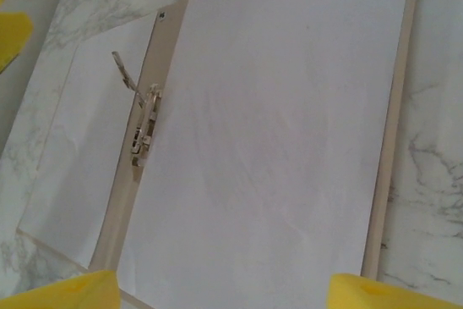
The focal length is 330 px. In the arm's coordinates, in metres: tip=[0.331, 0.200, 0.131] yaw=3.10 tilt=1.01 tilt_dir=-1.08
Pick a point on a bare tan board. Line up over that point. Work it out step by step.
Bare tan board: at (372, 252)
Spot straight below the gripper: (359, 292)
Gap right in the picture ≈ 0.009 m
Gap up in the picture ≈ 0.020 m
Picture right, in the arm's axes = (cos(yaw), sin(yaw)) = (cos(3.10), sin(3.10)) = (-0.999, 0.042)
Picture up, in the arm's axes = (-sin(yaw), cos(yaw)) = (-0.042, -0.999)
Move = gap right * picture right + gap up * picture up = 0.009 * (-0.999, 0.042) + 0.020 * (-0.042, -0.999) = (-0.010, -0.020) m
Goal = tip + move = (0.331, 0.200) + (-0.010, -0.020) = (0.321, 0.180) m
Distance to move = sqrt((-0.010)^2 + (-0.020)^2) = 0.022 m
Lined up before moving (within 0.02 m)? 0.022 >= 0.02, so no
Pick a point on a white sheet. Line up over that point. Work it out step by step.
White sheet: at (66, 208)
Spot straight below the gripper: (359, 292)
Gap right in the picture ≈ -0.340 m
Gap up in the picture ≈ 0.095 m
Picture right, in the arm's axes = (cos(yaw), sin(yaw)) = (cos(3.10), sin(3.10)) = (-0.999, 0.042)
Picture up, in the arm's axes = (-sin(yaw), cos(yaw)) = (-0.042, -0.999)
Move = gap right * picture right + gap up * picture up = -0.340 * (-0.999, 0.042) + 0.095 * (-0.042, -0.999) = (0.336, -0.109) m
Goal = tip + move = (0.331, 0.200) + (0.336, -0.109) = (0.667, 0.091) m
Distance to move = sqrt(0.336^2 + (-0.109)^2) = 0.353 m
Lined up before moving (within 0.02 m)? 0.353 >= 0.02, so no
